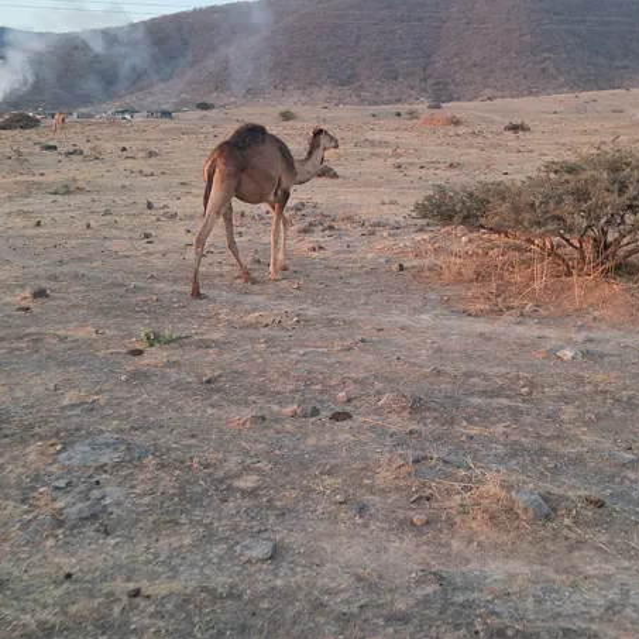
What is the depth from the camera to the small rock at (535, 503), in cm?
380.7
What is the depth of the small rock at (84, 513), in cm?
377.7
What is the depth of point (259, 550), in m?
3.480
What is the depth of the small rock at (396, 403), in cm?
519.9
